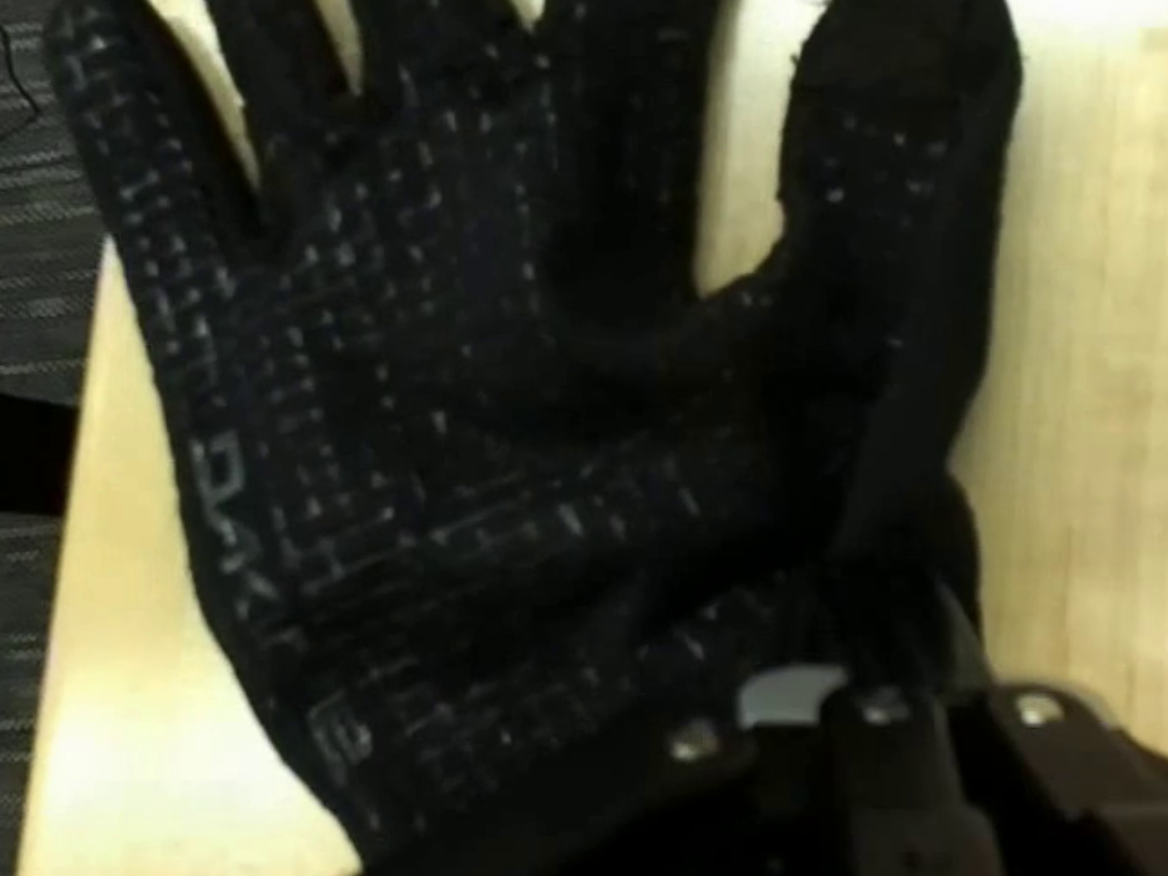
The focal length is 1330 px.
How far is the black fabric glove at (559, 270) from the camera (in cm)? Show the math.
Actual size ≈ 12.6 cm
Opposite edges: (157, 383), (1006, 146)
Size in the image = sqrt((1006 - 157)^2 + (383 - 146)^2) = 881 px
Depth = focal length * actual size / size in the image = 1330 * 12.6 / 881 = 19.0 cm
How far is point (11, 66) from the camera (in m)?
1.309
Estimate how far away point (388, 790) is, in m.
0.185
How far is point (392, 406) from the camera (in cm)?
19.2
